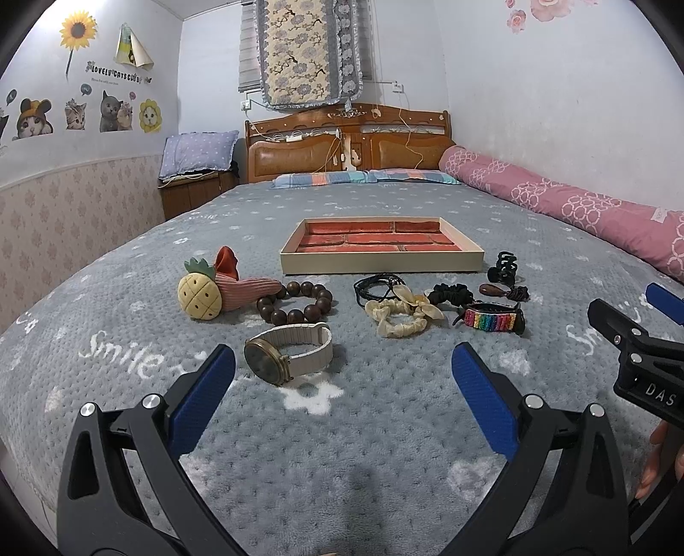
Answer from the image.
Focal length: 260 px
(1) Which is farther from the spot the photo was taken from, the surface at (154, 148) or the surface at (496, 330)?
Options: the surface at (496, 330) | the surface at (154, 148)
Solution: the surface at (154, 148)
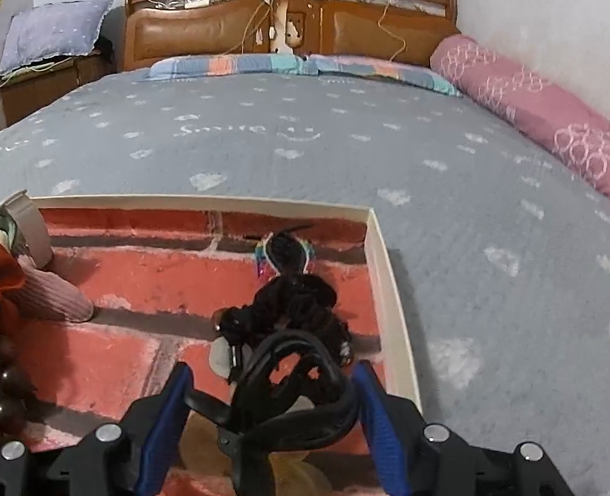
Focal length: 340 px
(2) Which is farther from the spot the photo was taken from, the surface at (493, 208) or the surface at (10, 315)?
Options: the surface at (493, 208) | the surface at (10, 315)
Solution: the surface at (493, 208)
